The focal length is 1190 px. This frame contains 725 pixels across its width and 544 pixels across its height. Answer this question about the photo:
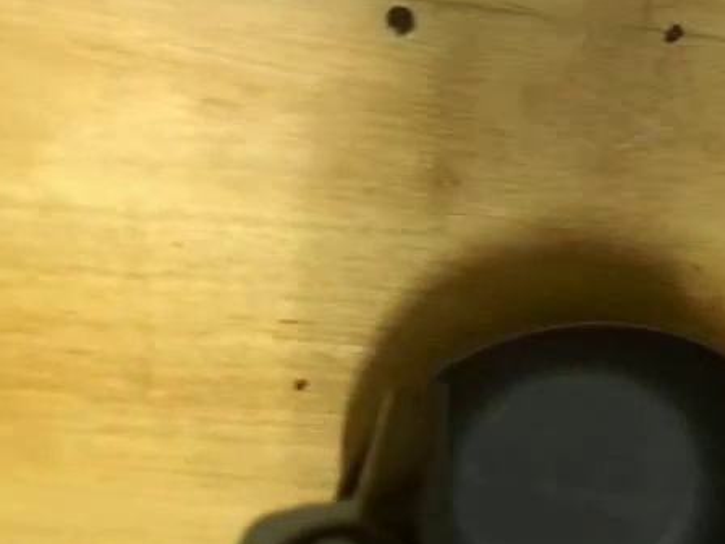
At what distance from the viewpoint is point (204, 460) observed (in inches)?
18.73

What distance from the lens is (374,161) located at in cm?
43.9

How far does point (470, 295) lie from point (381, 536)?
0.331 metres

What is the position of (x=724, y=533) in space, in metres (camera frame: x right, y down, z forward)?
(0.140, 0.102, 0.442)

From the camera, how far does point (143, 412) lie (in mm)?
475

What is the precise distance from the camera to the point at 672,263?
0.431m

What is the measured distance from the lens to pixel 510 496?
0.456 meters

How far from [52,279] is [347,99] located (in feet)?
0.424

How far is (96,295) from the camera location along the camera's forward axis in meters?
0.465

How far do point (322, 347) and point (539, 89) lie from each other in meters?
0.126

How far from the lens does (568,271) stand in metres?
0.437

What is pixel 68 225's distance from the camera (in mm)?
460

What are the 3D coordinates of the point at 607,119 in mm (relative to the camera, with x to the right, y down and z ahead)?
(88, -55, 423)

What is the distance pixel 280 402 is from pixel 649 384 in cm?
14.2

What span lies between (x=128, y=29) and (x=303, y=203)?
8.3 cm

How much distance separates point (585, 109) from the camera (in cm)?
42.4

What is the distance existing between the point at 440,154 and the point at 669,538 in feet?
0.570

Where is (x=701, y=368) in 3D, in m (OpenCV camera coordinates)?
(0.121, 0.034, 0.413)
